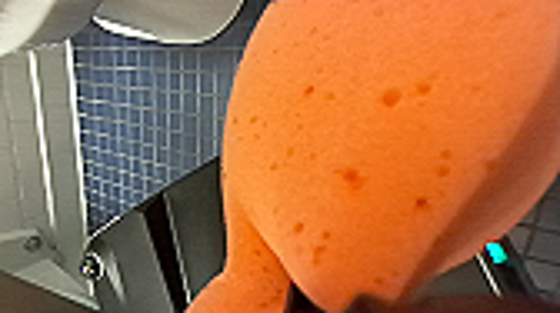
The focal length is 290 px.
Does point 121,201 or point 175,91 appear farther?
point 121,201

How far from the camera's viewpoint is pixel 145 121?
32.86 inches

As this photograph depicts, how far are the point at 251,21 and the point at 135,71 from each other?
401 millimetres

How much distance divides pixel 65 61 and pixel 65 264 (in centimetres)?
70.6

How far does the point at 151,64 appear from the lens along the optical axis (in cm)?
77.5

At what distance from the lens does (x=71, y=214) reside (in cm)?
102.6

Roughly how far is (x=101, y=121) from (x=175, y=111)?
329 mm

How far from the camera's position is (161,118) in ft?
2.624

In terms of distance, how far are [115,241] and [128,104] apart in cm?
46.2

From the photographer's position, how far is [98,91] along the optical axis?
0.906 m

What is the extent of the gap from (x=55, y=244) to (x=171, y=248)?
0.783m

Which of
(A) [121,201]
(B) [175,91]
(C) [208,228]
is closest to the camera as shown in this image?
(C) [208,228]

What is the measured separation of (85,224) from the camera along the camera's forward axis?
42.47 inches

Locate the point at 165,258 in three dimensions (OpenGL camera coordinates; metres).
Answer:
(-0.180, -0.167, -0.488)

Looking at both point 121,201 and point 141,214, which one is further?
point 121,201

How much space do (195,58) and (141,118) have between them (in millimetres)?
268

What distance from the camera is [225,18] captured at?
1.980ft

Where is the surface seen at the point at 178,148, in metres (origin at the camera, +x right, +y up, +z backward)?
(-0.255, 0.030, -0.792)

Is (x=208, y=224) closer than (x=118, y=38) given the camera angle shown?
Yes

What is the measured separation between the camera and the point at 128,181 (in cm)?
92.8

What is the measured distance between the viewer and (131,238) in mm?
511

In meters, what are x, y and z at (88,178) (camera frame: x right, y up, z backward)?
(-0.652, -0.068, -1.029)

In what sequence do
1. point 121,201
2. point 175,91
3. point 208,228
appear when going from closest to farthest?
point 208,228, point 175,91, point 121,201
